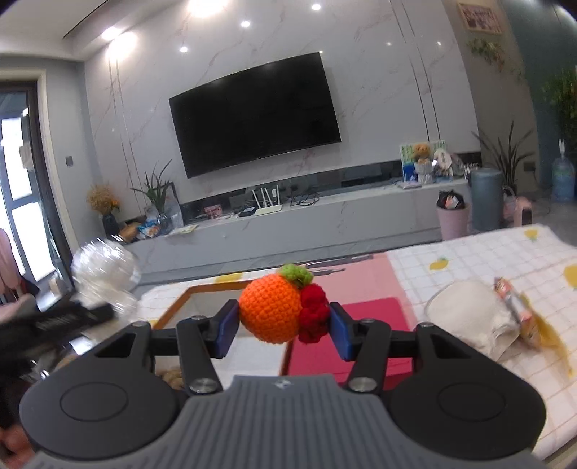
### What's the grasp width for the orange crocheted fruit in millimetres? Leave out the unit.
29

